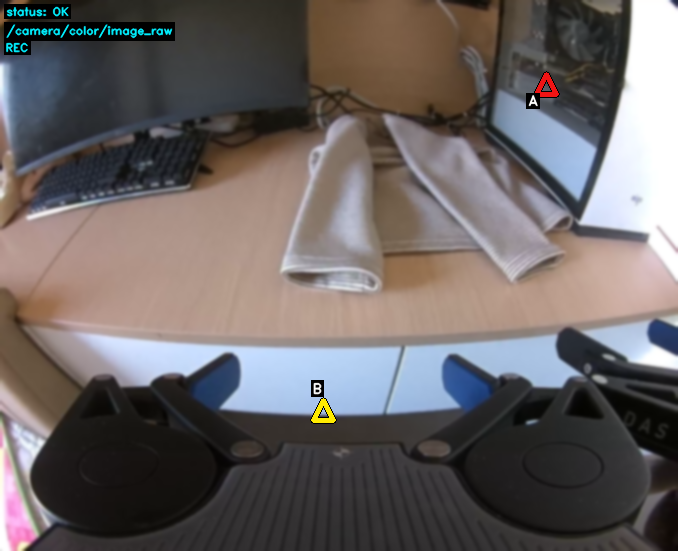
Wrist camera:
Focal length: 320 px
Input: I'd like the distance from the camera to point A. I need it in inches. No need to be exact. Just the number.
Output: 13
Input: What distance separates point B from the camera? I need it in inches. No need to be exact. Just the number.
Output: 13
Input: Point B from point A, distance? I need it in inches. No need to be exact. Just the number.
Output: 21
